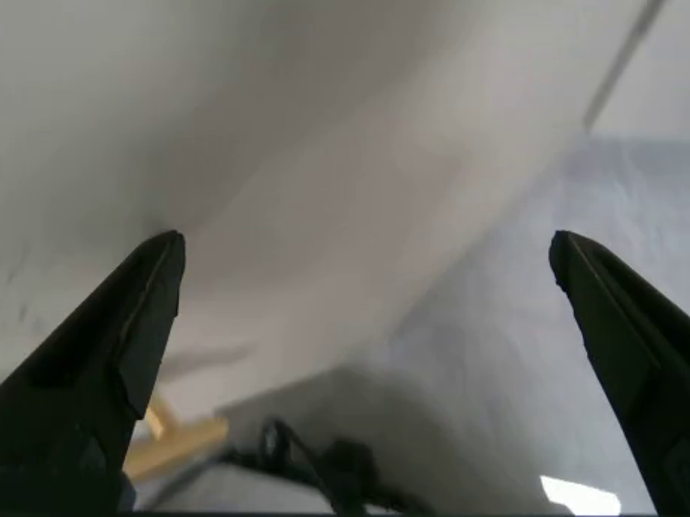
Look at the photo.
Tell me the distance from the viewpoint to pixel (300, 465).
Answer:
55.3 cm
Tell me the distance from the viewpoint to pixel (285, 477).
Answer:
53.8 cm
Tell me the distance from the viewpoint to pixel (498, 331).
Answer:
73.9 cm
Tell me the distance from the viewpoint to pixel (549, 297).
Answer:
72.7 cm
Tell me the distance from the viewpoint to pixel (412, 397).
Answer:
75.8 cm
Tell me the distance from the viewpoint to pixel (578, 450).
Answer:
68.4 cm
